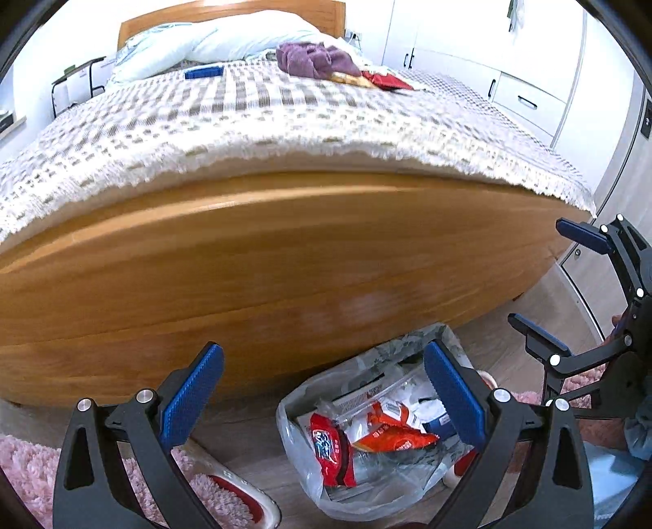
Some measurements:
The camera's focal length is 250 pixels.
Judging from the image, how far is the surface at x=396, y=365 from the surface at x=331, y=104?
35.6 centimeters
I'm trying to tell which is farther from the camera, the surface at x=399, y=370 or the surface at x=271, y=277.
the surface at x=399, y=370
Is the surface at x=396, y=365 in excess of 10 centimeters from the lens?
yes
Compare the depth of the surface at x=382, y=243 and the surface at x=331, y=104; which is closer to the camera?
the surface at x=331, y=104
